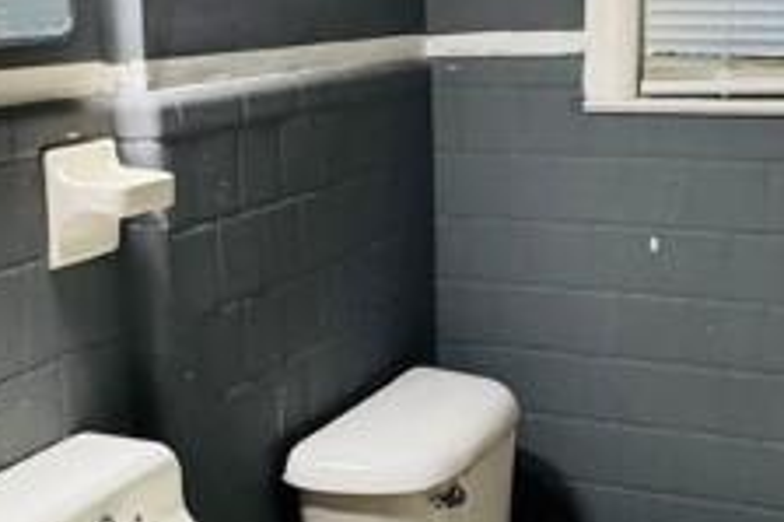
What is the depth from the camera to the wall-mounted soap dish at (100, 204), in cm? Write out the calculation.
Edges: (44, 204), (173, 204)
True size parallel to the image plane: about 14.0 cm
Size in the image = 173 - 44 = 129 px
Focal length: about 1290 px
Depth = focal length * true size / size in the image = 1290 * 14.0 / 129 = 140.0 cm
